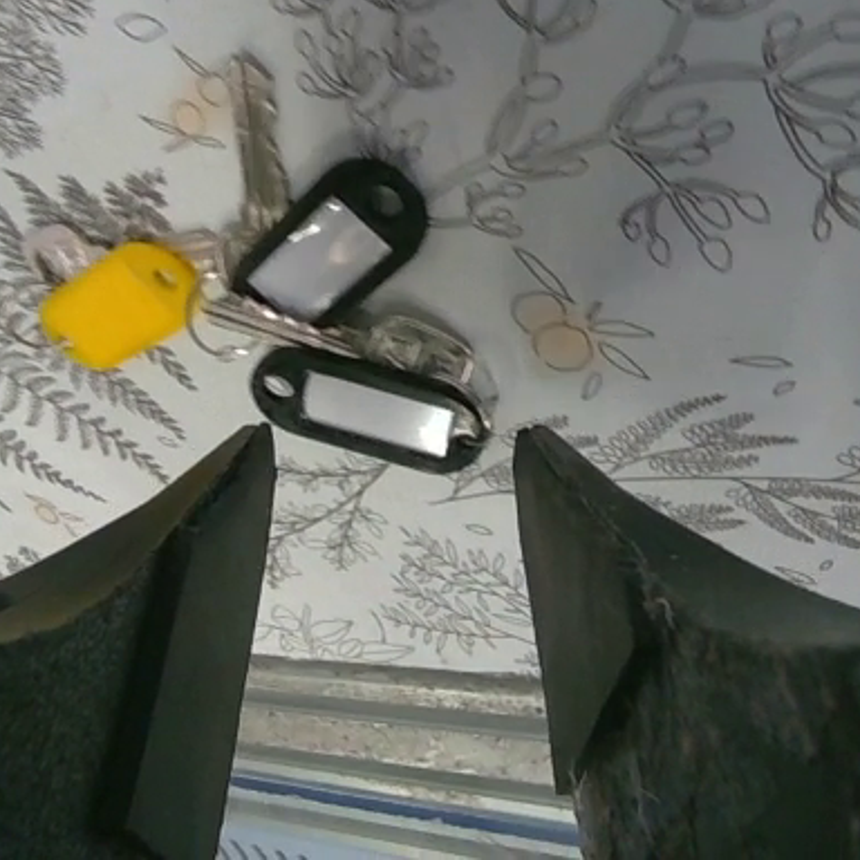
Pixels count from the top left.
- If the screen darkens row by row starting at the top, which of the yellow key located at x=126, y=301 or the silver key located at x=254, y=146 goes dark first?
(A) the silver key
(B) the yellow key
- (A)
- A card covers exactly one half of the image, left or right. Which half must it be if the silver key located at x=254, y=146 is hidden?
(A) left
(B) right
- (A)
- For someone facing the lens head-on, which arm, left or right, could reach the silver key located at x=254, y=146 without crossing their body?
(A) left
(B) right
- (B)
